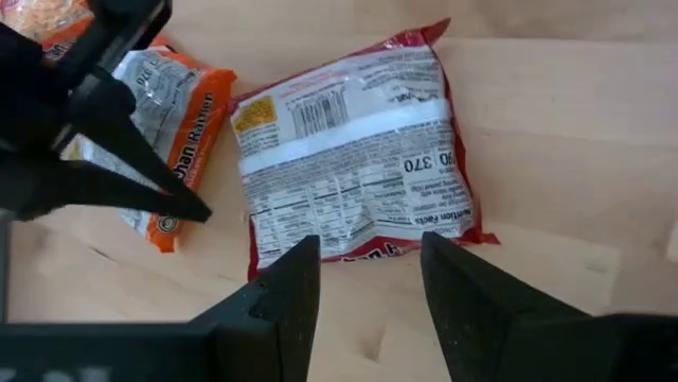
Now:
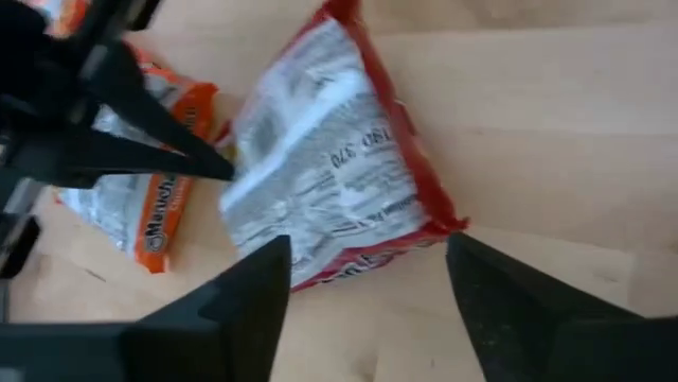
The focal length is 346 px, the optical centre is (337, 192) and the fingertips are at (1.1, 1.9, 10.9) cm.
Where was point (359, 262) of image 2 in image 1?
[383, 249]
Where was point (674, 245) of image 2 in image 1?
[656, 243]
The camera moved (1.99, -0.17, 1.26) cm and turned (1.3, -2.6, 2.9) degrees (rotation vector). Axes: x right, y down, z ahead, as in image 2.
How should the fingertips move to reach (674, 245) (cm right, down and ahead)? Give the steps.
Match in image 1: (656, 243)
Lens distortion: small, but the shift is too small to rely on once the turn is undone
Estimated depth ≈ 13.1 cm
Right of the camera = (x − centre x) × depth ÷ focal length = (674 − 337) × 13.1 ÷ 346 = 12.8 cm
Down from the camera = (y − centre y) × depth ÷ focal length = (245 − 192) × 13.1 ÷ 346 = 2.0 cm
Offset = (right, down, depth) − fingertips = (12.8, 2.0, 13.1) − (1.1, 1.9, 10.9) = (11.7, 0.1, 2.2) cm
Between the fingers? no
